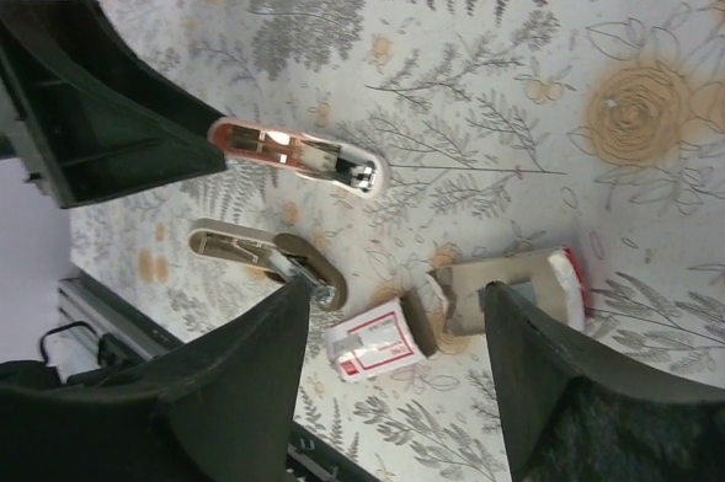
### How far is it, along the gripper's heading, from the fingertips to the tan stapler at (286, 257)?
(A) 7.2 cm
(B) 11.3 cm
(B)

